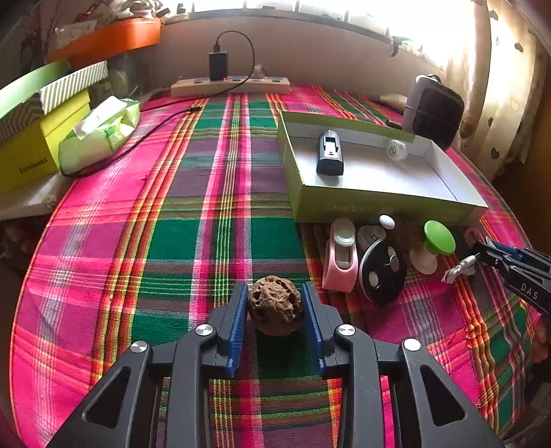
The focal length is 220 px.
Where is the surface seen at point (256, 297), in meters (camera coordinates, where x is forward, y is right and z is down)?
(0.106, -0.010, 0.037)

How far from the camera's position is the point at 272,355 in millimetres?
104

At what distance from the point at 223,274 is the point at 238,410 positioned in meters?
0.084

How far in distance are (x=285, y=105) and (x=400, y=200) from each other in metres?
0.284

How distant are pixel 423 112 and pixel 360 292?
1.157 feet

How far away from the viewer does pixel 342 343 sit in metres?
0.070

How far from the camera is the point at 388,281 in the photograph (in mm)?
123

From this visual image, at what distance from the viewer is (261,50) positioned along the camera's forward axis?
449 millimetres

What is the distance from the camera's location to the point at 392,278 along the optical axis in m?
0.125

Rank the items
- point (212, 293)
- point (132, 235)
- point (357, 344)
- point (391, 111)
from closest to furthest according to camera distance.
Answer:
1. point (357, 344)
2. point (212, 293)
3. point (132, 235)
4. point (391, 111)

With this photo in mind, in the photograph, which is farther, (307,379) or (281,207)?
(281,207)

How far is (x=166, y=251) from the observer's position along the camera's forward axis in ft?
0.463

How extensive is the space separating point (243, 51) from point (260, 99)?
0.792 ft

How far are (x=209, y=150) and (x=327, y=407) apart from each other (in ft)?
0.829

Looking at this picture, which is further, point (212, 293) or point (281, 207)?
point (281, 207)

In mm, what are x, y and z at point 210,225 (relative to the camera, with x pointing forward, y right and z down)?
(160, -49, 1)

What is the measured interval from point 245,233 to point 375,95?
2.146ft

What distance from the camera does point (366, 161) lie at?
0.242m

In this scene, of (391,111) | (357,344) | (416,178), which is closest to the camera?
(357,344)

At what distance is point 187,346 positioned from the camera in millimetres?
64

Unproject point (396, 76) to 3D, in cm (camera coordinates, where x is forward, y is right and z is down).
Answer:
(49.5, 37.8, -46.8)

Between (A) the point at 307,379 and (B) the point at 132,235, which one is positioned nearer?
(A) the point at 307,379

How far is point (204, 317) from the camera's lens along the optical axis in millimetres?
115
